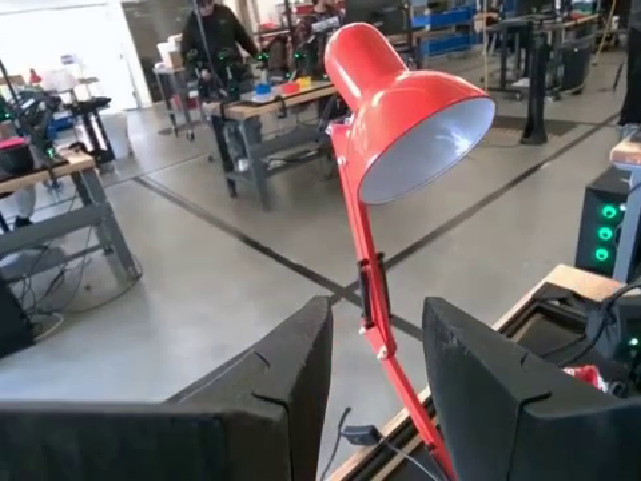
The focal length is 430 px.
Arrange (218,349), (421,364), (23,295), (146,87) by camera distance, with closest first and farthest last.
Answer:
(421,364) < (218,349) < (23,295) < (146,87)

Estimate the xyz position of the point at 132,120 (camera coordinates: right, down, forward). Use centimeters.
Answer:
(-279.4, -178.3, 657.8)

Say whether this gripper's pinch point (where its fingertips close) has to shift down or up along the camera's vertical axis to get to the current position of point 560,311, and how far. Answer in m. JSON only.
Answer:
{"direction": "down", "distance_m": 0.112}

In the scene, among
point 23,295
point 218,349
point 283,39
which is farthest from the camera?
point 283,39

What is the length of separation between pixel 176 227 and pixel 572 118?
174.28 inches

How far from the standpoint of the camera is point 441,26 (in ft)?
18.068

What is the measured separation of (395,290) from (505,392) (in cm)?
241.5

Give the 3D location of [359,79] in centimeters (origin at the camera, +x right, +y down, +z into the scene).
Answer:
(2.9, -11.9, 31.8)

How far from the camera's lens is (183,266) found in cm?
311.6

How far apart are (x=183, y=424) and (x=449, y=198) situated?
354.9 cm

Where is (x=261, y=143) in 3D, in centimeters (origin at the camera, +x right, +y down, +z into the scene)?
(-49.2, -80.7, 364.3)

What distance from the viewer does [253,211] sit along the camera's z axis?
3.786 metres

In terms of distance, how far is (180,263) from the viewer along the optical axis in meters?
3.162

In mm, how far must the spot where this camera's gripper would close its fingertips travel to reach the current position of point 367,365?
1934

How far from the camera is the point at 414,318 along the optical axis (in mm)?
2185

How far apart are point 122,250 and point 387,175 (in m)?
3.058

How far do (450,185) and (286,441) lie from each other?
376.2 centimetres

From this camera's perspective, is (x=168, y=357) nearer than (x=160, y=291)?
Yes

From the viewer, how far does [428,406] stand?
0.641 m

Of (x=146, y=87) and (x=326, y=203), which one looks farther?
(x=146, y=87)

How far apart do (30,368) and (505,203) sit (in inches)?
125.66

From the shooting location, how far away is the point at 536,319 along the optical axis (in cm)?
77.7

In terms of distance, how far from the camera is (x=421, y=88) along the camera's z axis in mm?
275

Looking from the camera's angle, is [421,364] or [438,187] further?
[438,187]

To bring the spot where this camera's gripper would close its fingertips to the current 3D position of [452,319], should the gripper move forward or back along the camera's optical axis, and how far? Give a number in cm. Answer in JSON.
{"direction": "back", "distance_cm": 2.2}

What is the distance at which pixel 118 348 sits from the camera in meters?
2.393

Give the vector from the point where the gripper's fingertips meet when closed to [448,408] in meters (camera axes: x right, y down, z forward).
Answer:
(0.010, 0.013, -0.024)
